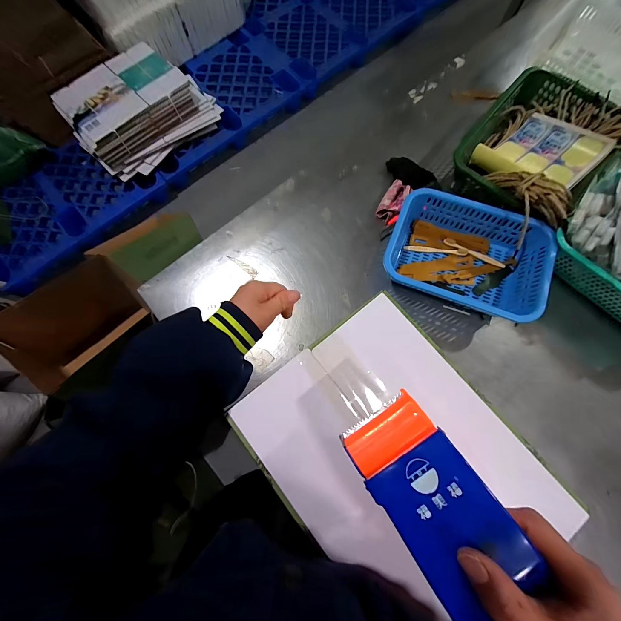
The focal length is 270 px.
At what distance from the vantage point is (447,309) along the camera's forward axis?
612 millimetres

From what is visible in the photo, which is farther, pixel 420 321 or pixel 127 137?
pixel 127 137

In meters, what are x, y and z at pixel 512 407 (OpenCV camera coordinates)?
(0.417, 0.201, 0.558)

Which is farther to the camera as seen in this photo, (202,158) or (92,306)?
(202,158)

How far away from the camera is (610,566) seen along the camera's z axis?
0.493m

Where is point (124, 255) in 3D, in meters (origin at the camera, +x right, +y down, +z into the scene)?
(-0.576, -0.171, 0.836)

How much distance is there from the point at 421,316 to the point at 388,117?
1.841 feet

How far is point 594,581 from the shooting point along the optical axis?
162 millimetres

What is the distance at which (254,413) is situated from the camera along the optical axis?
30.0cm

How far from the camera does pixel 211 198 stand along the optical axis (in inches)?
67.64

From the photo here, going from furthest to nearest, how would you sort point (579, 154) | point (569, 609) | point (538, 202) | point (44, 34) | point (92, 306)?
point (44, 34) > point (92, 306) > point (579, 154) > point (538, 202) > point (569, 609)

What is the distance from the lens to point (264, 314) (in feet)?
1.016

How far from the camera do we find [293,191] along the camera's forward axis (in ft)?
2.265

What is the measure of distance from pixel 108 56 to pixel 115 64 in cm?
11.1

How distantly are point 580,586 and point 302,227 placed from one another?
65.6cm

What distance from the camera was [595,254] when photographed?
1.714 feet

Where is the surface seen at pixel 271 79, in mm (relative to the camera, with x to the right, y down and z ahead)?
(-230, -1348, 1581)

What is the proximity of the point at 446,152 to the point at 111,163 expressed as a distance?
157.1cm

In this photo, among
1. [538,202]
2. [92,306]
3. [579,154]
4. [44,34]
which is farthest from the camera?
[44,34]

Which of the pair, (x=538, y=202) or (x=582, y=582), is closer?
(x=582, y=582)

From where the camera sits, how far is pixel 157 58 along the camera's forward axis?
1397mm

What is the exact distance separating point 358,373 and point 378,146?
0.667m

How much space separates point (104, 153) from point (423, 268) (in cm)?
160.2
